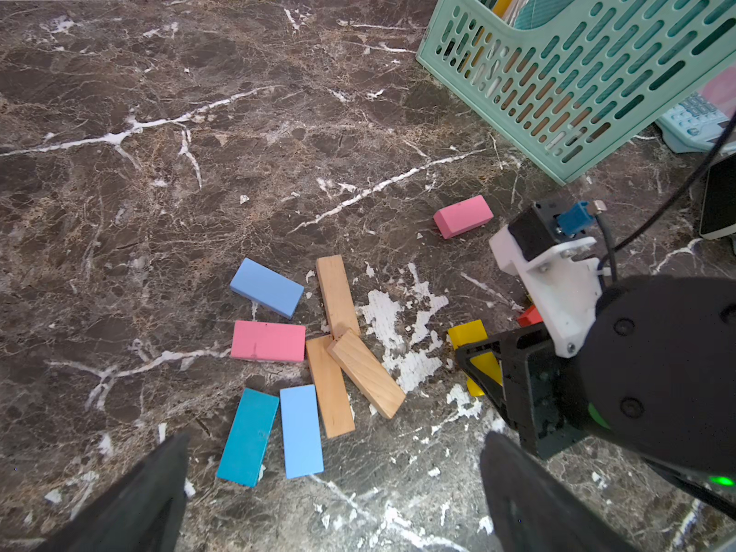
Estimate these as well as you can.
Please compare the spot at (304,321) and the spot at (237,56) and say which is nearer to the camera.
The spot at (304,321)

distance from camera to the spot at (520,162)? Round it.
0.42 m

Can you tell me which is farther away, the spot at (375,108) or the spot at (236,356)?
The spot at (375,108)

